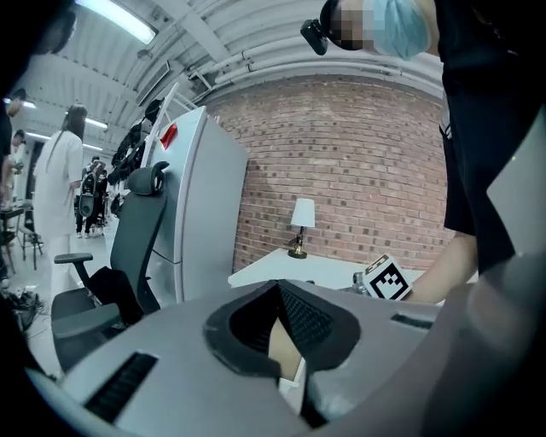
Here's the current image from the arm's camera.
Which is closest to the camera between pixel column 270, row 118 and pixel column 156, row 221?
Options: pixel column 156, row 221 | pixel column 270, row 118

pixel column 156, row 221

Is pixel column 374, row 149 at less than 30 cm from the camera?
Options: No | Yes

No

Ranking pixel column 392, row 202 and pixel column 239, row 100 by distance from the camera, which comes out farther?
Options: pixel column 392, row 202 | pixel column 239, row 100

pixel column 239, row 100

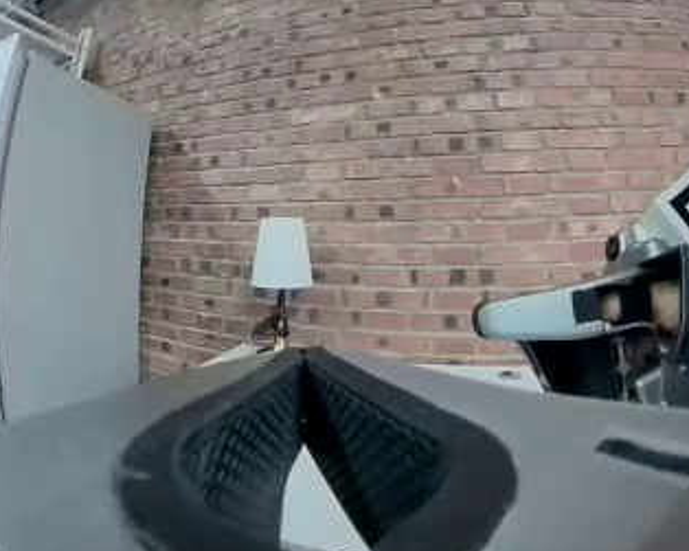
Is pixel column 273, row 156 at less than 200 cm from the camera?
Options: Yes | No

Yes

